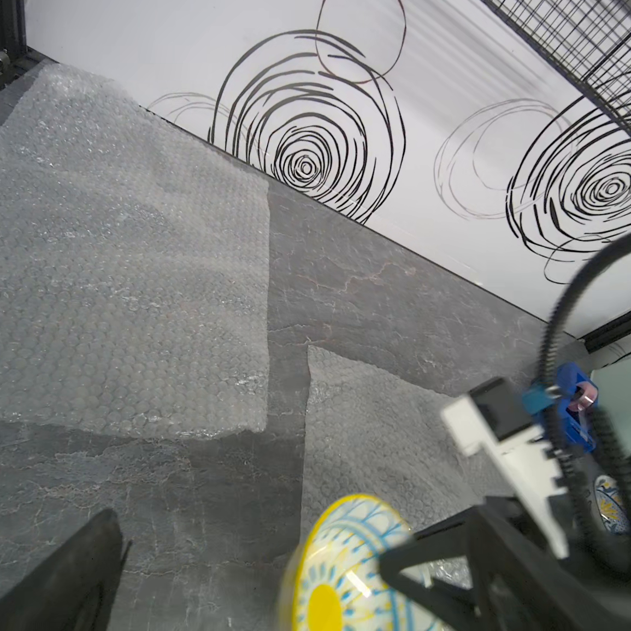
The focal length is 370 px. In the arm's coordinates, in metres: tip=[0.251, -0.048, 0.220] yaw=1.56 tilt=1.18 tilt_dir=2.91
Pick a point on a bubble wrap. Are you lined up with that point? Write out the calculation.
Bubble wrap: at (67, 301)
Going straight down, the gripper lands at: (139, 568)
Gap right in the image: about -0.101 m
Gap up in the image: about 0.173 m
Image right, in the arm's axes = (cos(yaw), sin(yaw)) = (cos(1.56), sin(1.56)) = (0.011, 1.000)
Image up, in the arm's axes = (-sin(yaw), cos(yaw)) = (-1.000, 0.011)
Move = gap right * image right + gap up * image up = -0.101 * (0.011, 1.000) + 0.173 * (-1.000, 0.011) = (-0.174, -0.099) m
Target = tip + move = (0.251, -0.048) + (-0.174, -0.099) = (0.077, -0.147) m
Length of the move = sqrt((-0.174)^2 + (-0.099)^2) = 0.200 m
Lined up (within 0.02 m)? 0.200 >= 0.02, so no
